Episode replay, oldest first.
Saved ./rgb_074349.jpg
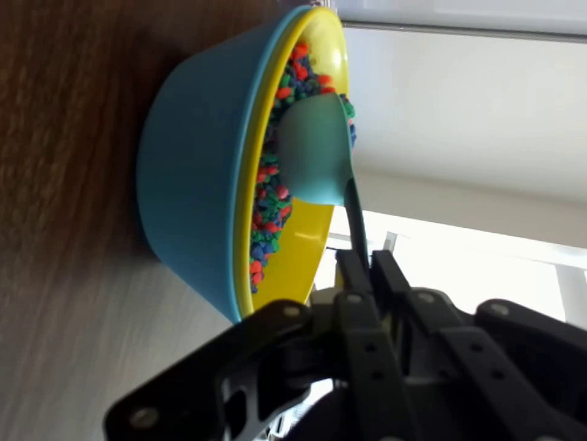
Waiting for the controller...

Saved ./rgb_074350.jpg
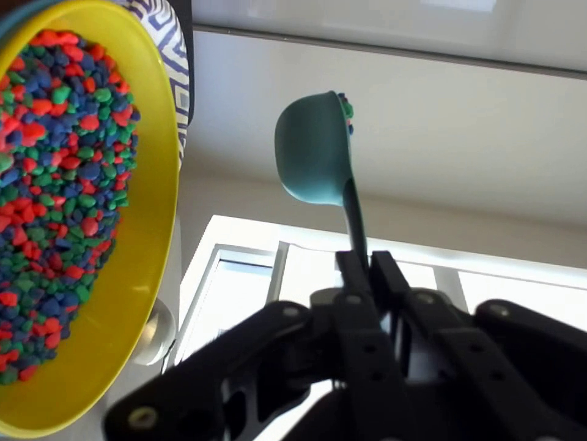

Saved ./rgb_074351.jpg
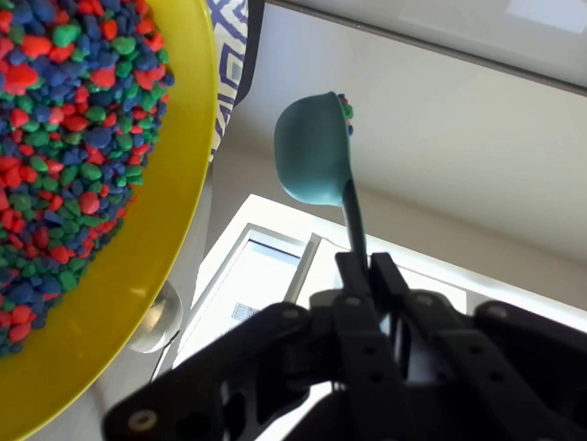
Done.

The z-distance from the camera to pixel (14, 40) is 13.0 centimetres.
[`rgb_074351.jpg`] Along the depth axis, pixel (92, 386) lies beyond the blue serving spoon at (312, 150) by 20.6 centimetres.
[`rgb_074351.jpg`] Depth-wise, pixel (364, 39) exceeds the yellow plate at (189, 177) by 124.5 centimetres.
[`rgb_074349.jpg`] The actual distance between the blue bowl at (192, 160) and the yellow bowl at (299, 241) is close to 16.3 centimetres.
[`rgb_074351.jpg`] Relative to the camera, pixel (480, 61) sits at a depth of 144.0 centimetres.
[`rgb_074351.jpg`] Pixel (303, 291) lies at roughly 171.4 centimetres from the camera.
